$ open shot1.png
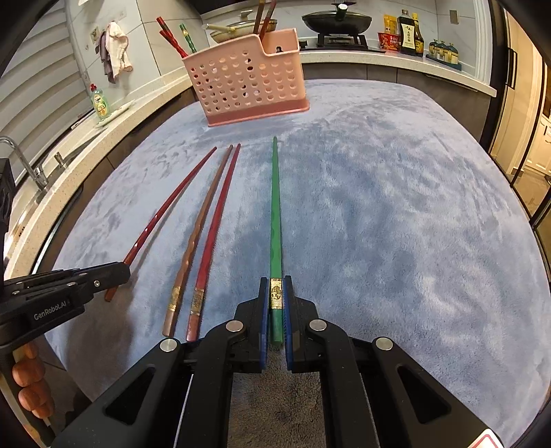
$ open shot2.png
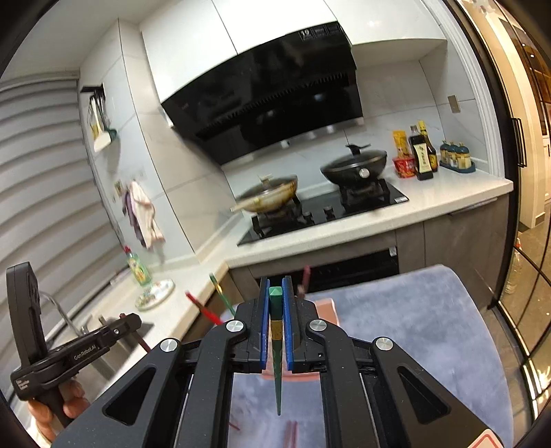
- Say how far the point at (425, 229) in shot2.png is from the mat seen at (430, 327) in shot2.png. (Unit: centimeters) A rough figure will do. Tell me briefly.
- It comes to 46 centimeters.
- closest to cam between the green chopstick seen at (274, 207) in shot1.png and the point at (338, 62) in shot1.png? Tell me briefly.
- I'd say the green chopstick seen at (274, 207) in shot1.png.
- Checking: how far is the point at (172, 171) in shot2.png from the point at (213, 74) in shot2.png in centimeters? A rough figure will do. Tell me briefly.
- About 48 centimeters.
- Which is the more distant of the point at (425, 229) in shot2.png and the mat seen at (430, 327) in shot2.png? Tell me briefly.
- The point at (425, 229) in shot2.png is more distant.
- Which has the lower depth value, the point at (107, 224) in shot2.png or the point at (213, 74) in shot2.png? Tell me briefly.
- The point at (213, 74) in shot2.png.
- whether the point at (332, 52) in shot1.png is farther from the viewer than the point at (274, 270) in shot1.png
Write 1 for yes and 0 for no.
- 1
